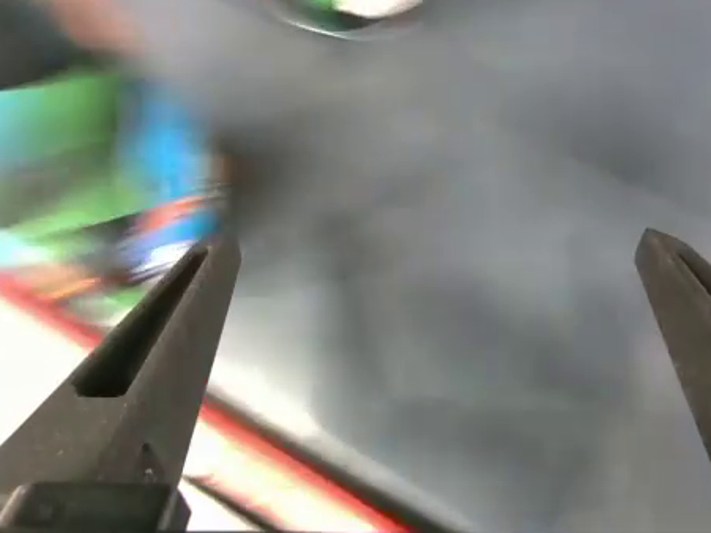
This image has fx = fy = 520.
Tell me the distance between the green can seen at (81, 155) and point (393, 245). Answer in a sentence.
The estimated distance from point (393, 245) to the green can seen at (81, 155) is 12.7 cm.
Report the depth value at point (133, 342). Answer in a sentence.
Measured from the camera, point (133, 342) is 8.7 cm away.
Along the viewing direction, how far away is point (133, 207)? Answer in a sentence.
From where the picture was taken, point (133, 207) is about 19.8 cm away.
Between the green can seen at (81, 155) and point (707, 518), what's closest to the camera? Answer in a sentence.
Looking at the green can seen at (81, 155) and point (707, 518), the camera sits closer to point (707, 518).
If I'm looking through this camera, how far away is point (478, 147)? Answer in a sentence.
From the look of it, point (478, 147) is 19.5 cm from the camera.
